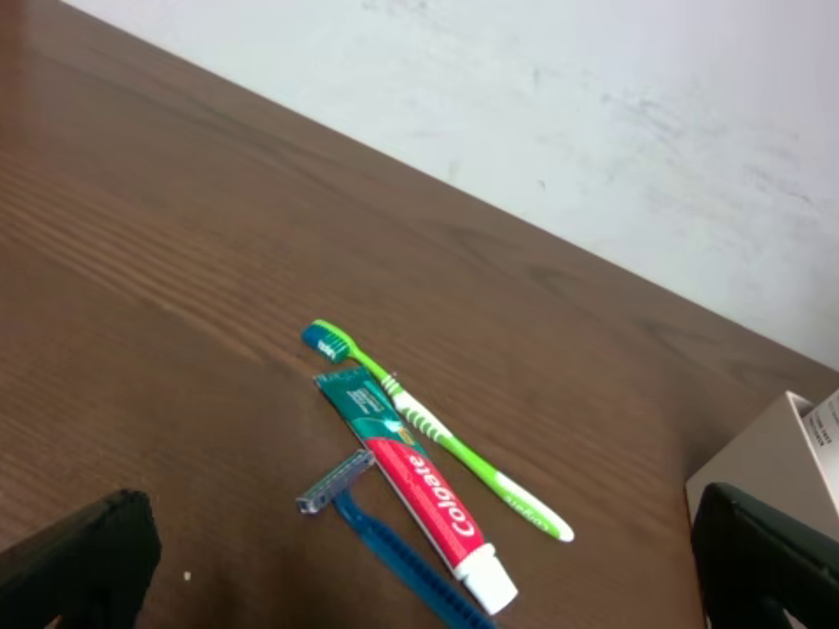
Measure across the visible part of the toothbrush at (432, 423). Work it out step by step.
Physical size ~ 18.4 cm
Edges: (309, 325), (572, 535)
Size in the image = sqrt((572 - 309)**2 + (535 - 325)**2) = 337 px
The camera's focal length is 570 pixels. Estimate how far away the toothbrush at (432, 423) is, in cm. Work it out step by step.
Depth = focal length * physical size / size in the image = 570 * 18.4 / 337 = 31.1 cm
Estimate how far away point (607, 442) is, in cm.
37.1
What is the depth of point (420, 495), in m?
0.26
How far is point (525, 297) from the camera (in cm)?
47.7
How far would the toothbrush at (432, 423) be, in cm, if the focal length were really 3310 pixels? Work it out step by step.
Depth = focal length * physical size / size in the image = 3310 * 18.4 / 337 = 180.7 cm
